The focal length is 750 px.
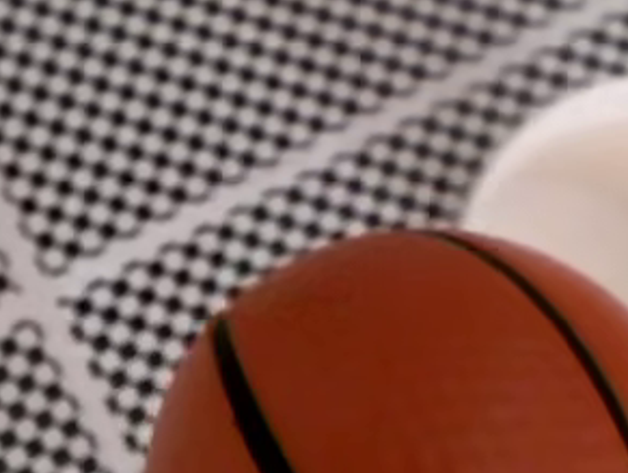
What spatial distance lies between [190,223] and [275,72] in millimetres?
56

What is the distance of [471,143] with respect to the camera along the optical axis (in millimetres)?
244

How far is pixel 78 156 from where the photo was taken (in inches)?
9.58

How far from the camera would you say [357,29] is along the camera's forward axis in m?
0.241

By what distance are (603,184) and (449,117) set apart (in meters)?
0.054

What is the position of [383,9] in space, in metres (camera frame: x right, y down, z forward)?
(0.023, -0.075, 0.240)

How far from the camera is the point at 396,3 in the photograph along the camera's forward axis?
0.240 meters

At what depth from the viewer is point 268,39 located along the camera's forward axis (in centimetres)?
24.0

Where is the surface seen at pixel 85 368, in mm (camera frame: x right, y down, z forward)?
(-72, 41, 249)

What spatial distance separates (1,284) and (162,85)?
0.265 feet

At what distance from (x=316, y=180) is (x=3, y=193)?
0.325 ft

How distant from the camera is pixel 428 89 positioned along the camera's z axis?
0.243m

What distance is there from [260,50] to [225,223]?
0.057m

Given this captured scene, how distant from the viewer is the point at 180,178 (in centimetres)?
24.4

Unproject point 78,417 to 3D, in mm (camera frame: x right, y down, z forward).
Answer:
(-74, 57, 251)

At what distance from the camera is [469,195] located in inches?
9.37

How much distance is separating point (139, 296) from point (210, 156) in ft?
0.165

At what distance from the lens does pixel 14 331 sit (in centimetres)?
24.8
